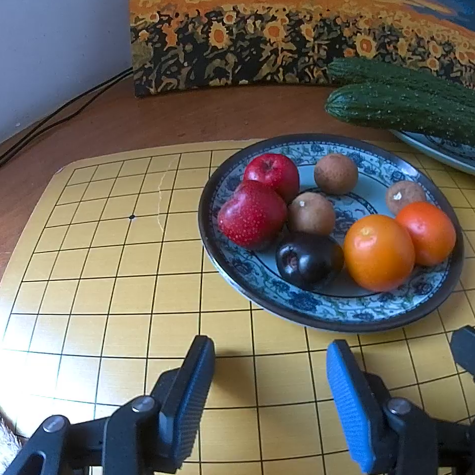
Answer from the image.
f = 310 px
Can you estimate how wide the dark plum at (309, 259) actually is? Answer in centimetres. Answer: About 2.8 centimetres.
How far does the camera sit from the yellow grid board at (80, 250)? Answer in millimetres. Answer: About 160 millimetres.
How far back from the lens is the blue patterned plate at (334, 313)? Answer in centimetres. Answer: About 12.9 centimetres.
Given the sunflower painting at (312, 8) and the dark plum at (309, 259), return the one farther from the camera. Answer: The sunflower painting.
